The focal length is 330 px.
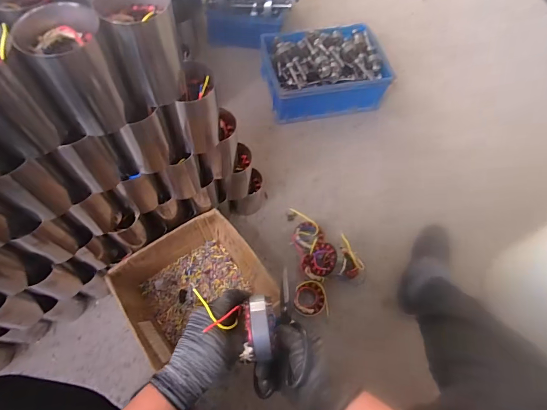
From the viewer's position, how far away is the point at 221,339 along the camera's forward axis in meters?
0.420

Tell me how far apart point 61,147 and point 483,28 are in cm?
169.8

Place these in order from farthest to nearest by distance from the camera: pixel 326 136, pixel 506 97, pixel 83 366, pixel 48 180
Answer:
pixel 506 97
pixel 326 136
pixel 83 366
pixel 48 180

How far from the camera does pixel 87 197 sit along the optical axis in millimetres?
559

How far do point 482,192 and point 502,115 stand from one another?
41.5cm

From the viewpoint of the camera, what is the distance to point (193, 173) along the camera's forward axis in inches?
26.23

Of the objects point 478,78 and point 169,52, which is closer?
point 169,52

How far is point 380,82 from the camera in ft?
3.586

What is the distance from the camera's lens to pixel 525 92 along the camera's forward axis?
1.249 meters

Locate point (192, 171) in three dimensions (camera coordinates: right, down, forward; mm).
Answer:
(-167, -68, 660)

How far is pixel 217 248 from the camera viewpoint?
2.949 feet

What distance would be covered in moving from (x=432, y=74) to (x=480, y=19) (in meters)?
0.447

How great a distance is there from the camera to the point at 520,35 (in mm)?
1411

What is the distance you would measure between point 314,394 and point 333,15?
1.467 m

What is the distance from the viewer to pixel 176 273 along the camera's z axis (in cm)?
85.7

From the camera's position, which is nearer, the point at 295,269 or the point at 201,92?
the point at 201,92

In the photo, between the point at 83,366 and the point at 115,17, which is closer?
the point at 115,17

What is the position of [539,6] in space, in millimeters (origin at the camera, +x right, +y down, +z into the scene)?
(1201, -900, 1522)

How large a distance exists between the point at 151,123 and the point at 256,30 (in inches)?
33.51

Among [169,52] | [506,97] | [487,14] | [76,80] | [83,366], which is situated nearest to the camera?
[76,80]

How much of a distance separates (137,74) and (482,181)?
993 mm

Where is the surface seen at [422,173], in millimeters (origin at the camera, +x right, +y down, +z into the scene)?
(463, -98, 1039)

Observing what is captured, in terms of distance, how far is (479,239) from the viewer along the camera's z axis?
0.922m
